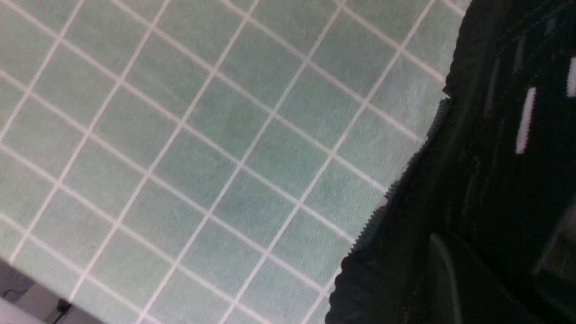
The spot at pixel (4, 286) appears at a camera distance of 28.8 cm.
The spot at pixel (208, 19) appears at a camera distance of 26.9 cm.
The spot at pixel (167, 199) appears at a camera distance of 28.2 cm.
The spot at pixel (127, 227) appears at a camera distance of 28.4 cm.
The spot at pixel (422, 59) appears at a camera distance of 26.9 cm.
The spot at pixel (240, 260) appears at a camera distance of 28.5 cm.
